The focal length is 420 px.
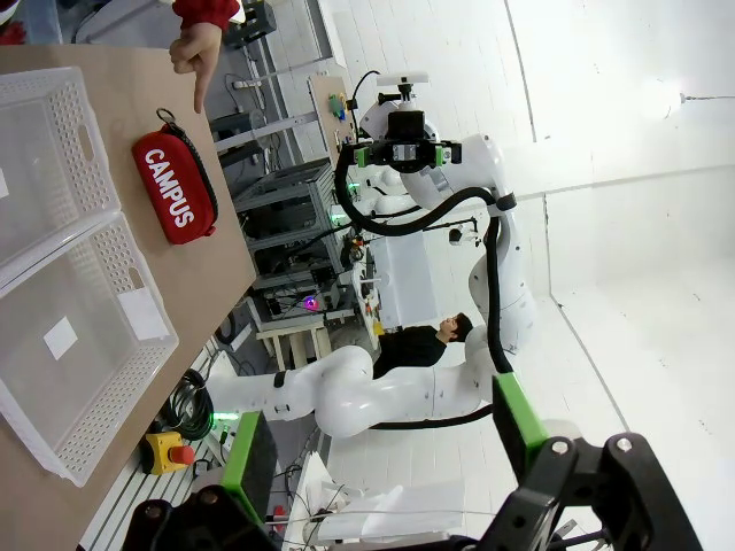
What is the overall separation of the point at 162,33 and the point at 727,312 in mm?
5034

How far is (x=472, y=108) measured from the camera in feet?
11.662

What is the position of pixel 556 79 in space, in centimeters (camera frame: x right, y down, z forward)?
(175.1, -188.2, 331.3)

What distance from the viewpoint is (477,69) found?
338.9cm

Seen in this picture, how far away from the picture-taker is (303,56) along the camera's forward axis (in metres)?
3.605

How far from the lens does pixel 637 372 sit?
2.710m

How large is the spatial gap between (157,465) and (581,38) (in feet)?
14.129

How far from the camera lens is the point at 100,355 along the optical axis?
1.597ft

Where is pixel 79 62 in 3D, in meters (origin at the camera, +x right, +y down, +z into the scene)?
(-0.452, -0.342, 0.475)

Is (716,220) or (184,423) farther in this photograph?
(716,220)

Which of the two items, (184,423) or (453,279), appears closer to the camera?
(184,423)

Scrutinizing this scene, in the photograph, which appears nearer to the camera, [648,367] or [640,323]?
[648,367]

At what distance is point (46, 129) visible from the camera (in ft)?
1.365

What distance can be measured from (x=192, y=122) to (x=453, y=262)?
3.609 m

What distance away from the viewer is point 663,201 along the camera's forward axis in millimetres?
3607

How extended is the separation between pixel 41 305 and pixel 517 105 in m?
3.930

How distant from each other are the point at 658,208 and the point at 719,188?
929 mm

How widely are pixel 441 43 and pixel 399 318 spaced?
2499 mm

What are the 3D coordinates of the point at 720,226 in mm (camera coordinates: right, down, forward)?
(4077, -633, 3570)

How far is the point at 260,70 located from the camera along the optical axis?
11.964ft

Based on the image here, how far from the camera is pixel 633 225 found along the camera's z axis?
12.385 ft

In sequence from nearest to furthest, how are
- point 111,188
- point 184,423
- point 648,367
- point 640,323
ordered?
point 111,188, point 184,423, point 648,367, point 640,323

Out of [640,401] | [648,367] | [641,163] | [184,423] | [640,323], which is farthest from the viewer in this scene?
[641,163]
